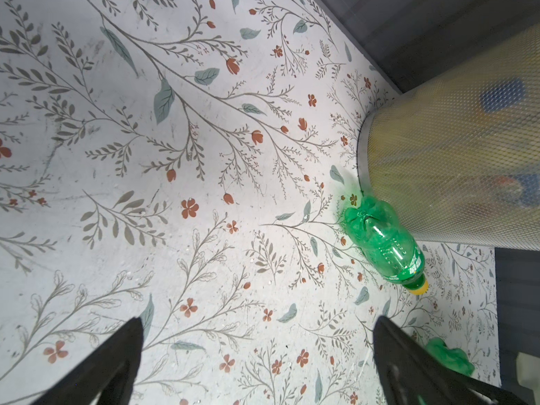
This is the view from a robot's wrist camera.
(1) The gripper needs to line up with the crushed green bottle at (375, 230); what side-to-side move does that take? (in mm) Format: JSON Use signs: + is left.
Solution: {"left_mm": -144}
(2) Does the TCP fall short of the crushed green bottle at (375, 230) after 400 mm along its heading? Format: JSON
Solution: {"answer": false}
